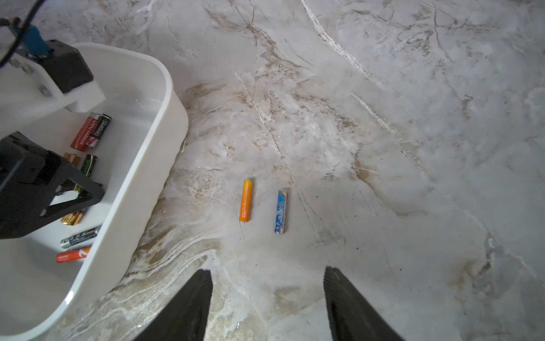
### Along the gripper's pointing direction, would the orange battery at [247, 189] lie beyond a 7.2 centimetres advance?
Yes.

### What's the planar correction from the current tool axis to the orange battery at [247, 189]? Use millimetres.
Left: 25 millimetres; down: 25 millimetres.

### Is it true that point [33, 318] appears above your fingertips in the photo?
No.

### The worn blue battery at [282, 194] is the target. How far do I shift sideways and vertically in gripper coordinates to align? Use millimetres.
Right: 14 millimetres; down: 27 millimetres.

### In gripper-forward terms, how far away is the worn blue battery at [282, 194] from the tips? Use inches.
Approximately 4.4 inches.

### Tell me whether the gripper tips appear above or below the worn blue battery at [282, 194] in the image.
Below.

